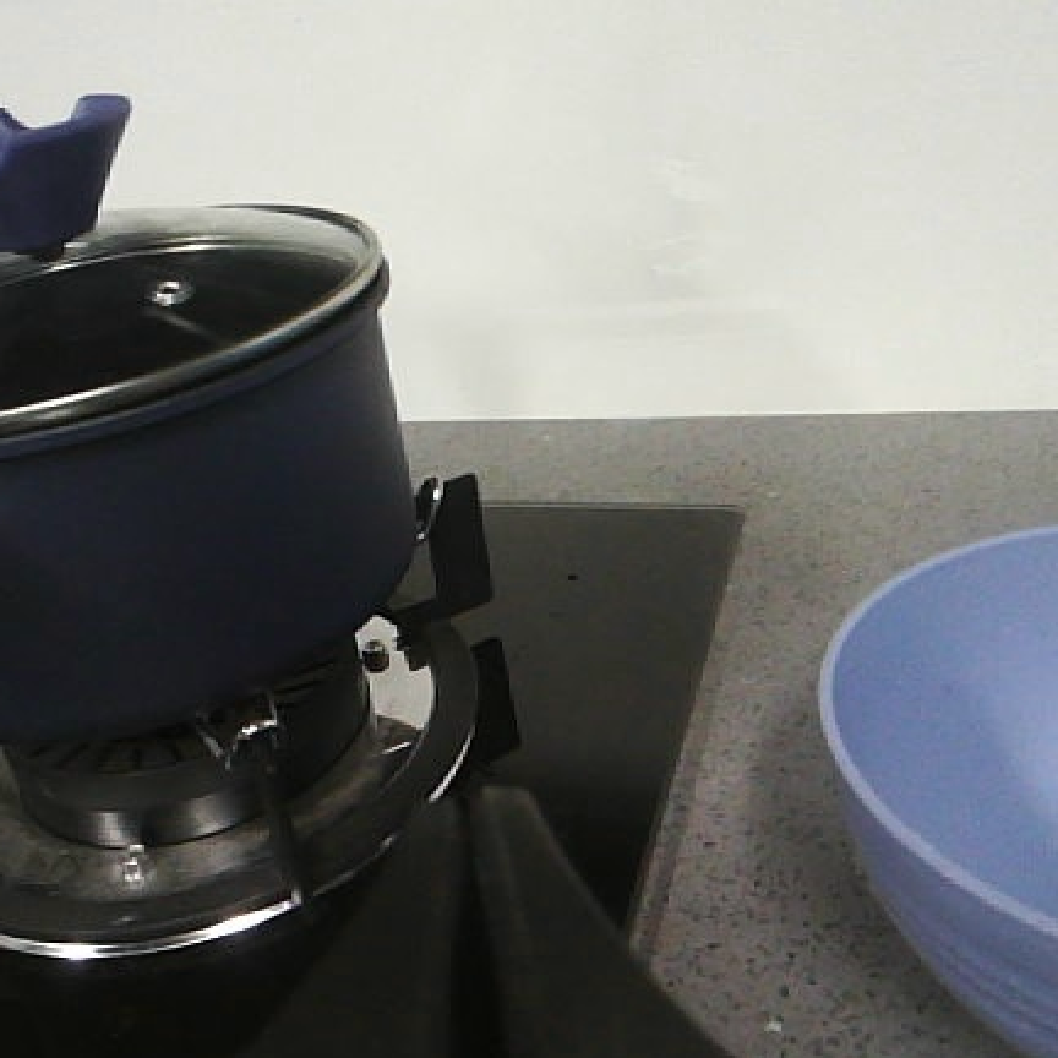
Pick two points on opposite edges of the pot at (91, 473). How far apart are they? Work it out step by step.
Physical span ≈ 14.1 cm
Opposite edges: (51, 128), (51, 738)
Apparent span = 738 − 128 = 610 px
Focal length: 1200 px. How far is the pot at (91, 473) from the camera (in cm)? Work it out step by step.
Depth = focal length × physical span / apparent span = 1200 × 14.1 / 610 = 27.7 cm
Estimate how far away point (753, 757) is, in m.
0.353
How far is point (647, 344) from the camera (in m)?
0.575
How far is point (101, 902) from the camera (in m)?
0.319
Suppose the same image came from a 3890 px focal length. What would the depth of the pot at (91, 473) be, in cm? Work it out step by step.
Depth = focal length × physical span / apparent span = 3890 × 14.1 / 610 = 89.9 cm
